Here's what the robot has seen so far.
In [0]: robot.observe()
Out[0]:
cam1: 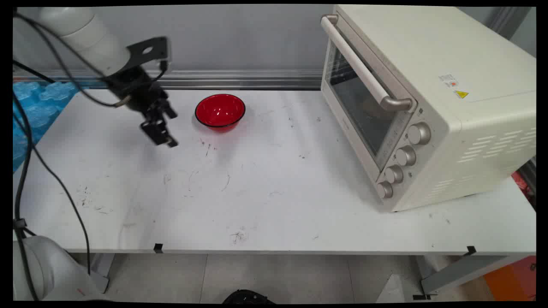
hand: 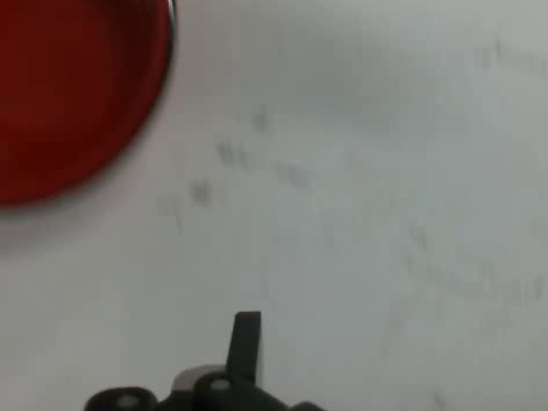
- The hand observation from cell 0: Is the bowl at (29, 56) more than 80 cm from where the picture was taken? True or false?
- False
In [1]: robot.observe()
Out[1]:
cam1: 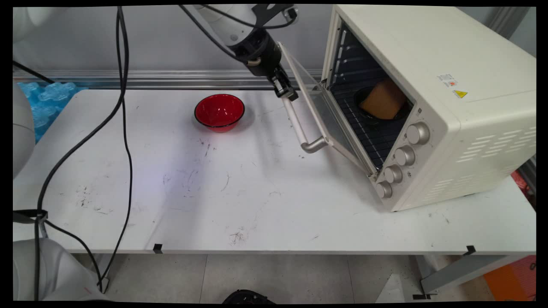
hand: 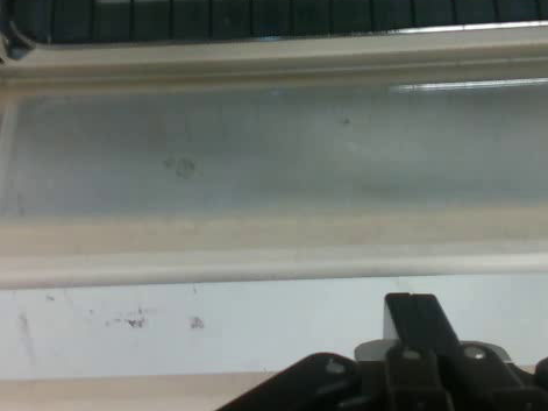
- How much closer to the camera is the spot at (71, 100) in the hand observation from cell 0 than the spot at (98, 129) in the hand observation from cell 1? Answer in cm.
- 11.3 cm
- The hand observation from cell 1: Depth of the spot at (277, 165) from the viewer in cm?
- About 43.2 cm
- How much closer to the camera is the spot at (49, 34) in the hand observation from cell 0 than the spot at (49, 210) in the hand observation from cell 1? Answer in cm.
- 10.2 cm
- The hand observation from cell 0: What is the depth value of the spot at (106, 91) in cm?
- About 33.5 cm
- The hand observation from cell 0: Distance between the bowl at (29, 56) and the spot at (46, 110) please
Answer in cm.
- About 2.7 cm
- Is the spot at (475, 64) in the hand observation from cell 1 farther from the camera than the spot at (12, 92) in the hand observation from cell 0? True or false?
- True
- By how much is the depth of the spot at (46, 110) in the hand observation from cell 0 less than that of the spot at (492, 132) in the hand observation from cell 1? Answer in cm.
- 8.6 cm
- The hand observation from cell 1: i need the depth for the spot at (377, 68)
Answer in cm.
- About 44.1 cm
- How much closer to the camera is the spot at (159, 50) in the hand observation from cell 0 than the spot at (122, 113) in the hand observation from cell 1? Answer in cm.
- 13.7 cm
